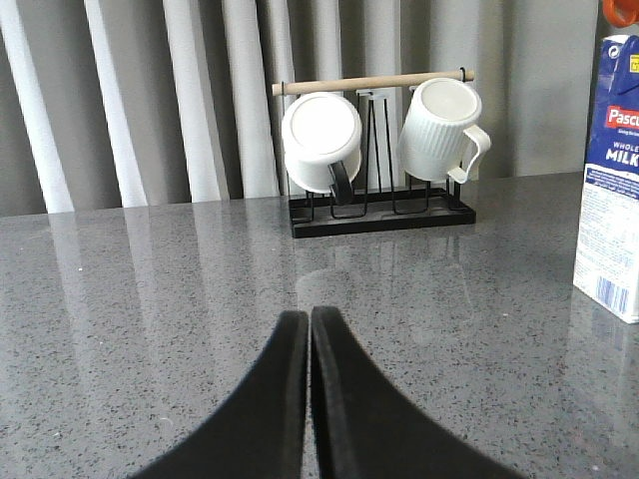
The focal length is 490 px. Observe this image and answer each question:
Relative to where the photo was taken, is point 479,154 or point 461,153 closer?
point 479,154

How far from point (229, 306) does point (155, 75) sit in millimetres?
464

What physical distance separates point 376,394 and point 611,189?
368 millimetres

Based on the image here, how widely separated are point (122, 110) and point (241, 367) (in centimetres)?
51.8

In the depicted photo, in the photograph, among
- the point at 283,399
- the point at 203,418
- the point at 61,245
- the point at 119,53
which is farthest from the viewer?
the point at 119,53

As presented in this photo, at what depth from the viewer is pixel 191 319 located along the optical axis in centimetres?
41.0

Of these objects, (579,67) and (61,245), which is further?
(579,67)

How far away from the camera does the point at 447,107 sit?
1.768 ft

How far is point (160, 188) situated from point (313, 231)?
1.036 feet

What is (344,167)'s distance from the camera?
1.787ft

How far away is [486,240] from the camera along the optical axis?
542 mm

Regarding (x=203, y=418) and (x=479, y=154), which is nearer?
(x=203, y=418)

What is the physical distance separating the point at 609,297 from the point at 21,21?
0.772 meters

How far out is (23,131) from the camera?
30.00 inches

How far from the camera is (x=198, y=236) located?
61.6 centimetres

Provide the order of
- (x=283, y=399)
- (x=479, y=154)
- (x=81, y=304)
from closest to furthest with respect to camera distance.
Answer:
(x=283, y=399) < (x=81, y=304) < (x=479, y=154)

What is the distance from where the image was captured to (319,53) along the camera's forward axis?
0.724 metres

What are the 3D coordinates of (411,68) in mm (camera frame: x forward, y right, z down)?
(765, 143, -234)

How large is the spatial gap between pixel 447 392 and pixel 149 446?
0.577 ft

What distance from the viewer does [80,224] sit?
27.50 inches

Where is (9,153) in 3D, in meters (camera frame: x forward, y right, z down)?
(0.767, -0.478, -0.103)

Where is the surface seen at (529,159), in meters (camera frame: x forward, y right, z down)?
(0.816, 0.346, -0.100)

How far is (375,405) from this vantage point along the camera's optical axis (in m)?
0.074
